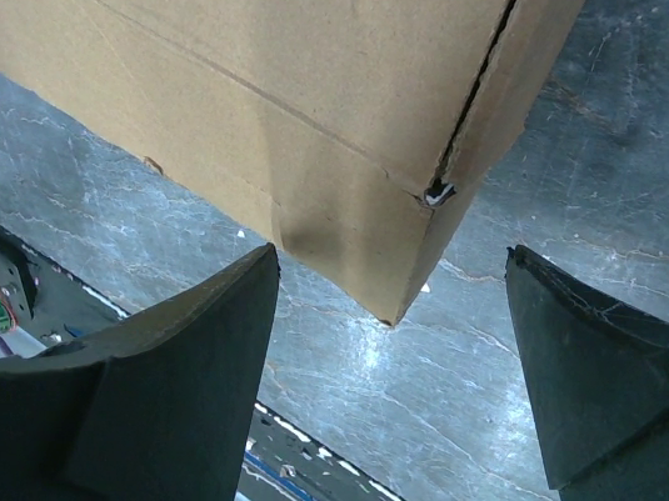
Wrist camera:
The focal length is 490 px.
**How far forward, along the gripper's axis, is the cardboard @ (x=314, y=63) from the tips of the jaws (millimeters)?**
5 mm

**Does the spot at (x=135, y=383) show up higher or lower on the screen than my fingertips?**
lower

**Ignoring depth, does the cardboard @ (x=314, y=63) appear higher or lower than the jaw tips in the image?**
higher

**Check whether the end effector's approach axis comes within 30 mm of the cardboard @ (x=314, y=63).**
no

